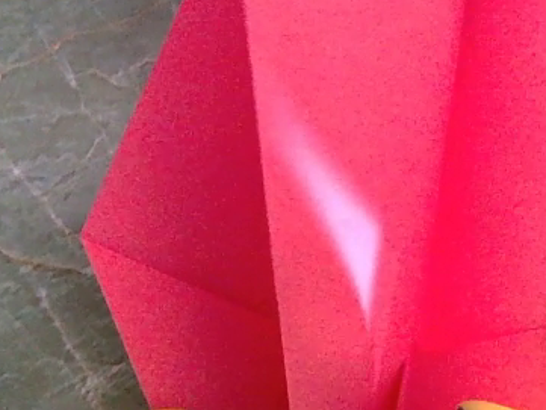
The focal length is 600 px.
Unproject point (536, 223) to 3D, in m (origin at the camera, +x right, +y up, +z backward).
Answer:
(0.045, -0.003, -0.100)

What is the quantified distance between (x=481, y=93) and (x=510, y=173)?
0.01 m

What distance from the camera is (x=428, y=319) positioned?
0.10m

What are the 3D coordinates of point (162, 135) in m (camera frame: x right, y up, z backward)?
(-0.019, 0.012, -0.107)

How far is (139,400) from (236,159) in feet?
0.16

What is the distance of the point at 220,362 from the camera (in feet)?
0.35

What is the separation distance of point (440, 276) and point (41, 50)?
3.21 inches

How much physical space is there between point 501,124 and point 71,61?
0.08 m

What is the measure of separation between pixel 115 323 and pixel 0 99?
0.145 ft

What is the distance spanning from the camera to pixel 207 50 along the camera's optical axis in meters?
0.11

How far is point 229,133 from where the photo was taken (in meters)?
0.10

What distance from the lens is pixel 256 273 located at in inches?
4.14

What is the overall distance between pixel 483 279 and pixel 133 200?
6.3cm

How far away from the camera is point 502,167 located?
10.0cm

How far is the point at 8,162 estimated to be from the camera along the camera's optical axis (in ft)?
0.35

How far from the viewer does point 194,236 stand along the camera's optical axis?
4.18 inches

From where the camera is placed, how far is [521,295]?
10.1cm

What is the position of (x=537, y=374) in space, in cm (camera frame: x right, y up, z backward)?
(4.6, -3.0, -10.0)
